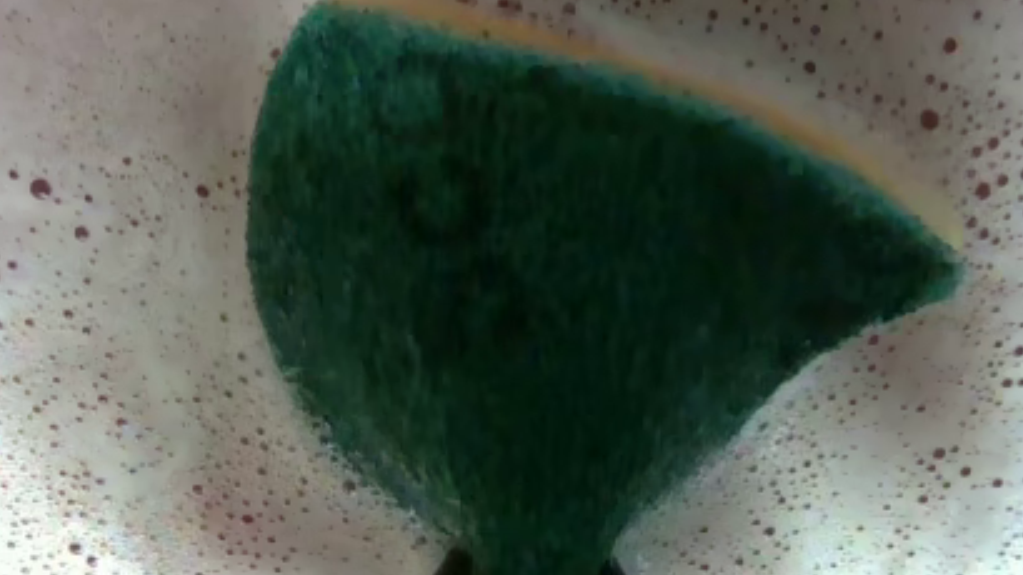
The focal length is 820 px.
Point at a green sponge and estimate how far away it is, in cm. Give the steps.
Position in the image: (546, 331)
Edge pixels: (262, 111), (700, 464)
Span in the image = sqrt((700 - 262)**2 + (464 - 111)**2) = 563 px
Actual span ~ 6.0 cm
Depth = focal length * actual span / span in the image = 820 * 6.0 / 563 = 8.7 cm
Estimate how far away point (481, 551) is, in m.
0.087
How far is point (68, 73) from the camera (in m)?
0.085
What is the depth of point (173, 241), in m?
0.091
